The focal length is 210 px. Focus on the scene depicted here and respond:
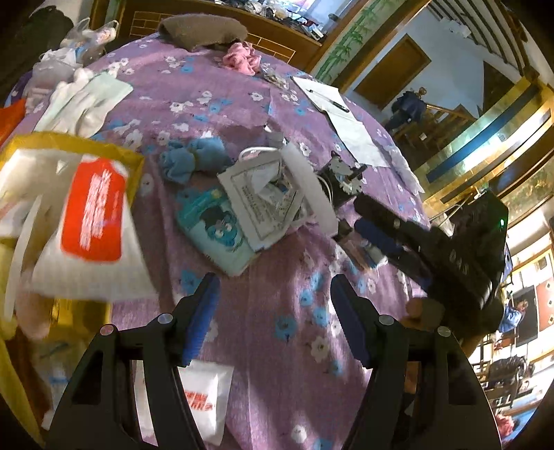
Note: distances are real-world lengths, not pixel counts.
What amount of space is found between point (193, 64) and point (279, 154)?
13.30 inches

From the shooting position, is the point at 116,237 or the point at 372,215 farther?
the point at 372,215

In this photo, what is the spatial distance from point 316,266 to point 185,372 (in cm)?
17.0

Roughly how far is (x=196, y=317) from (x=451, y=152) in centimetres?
244.3

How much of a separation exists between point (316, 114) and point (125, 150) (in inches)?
15.86

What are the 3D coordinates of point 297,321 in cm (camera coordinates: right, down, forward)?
(2.2, 9.0, 18.8)

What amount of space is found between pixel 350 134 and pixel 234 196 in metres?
0.404

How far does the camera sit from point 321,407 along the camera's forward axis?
151 mm

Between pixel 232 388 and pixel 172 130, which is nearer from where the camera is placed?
pixel 232 388

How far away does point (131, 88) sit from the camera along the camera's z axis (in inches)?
8.11

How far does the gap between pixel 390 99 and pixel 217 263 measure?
497.3 centimetres

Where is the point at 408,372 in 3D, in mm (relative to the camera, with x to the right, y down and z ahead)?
(116, 127, 125)

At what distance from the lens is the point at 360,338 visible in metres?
0.071

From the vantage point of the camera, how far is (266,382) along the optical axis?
0.146 meters

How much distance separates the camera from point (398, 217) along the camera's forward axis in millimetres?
135

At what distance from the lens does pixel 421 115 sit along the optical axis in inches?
84.51

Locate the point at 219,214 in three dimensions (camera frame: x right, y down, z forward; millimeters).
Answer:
(-48, -11, 184)

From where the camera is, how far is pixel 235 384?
135 mm

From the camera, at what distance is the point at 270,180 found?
0.567 feet

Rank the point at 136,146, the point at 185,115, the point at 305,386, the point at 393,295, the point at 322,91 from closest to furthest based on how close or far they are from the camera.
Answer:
1. the point at 305,386
2. the point at 136,146
3. the point at 185,115
4. the point at 393,295
5. the point at 322,91

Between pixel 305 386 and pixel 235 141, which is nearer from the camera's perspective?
pixel 305 386

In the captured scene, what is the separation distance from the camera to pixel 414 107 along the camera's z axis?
2.115 metres

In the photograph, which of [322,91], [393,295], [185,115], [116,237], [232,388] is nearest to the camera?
[116,237]
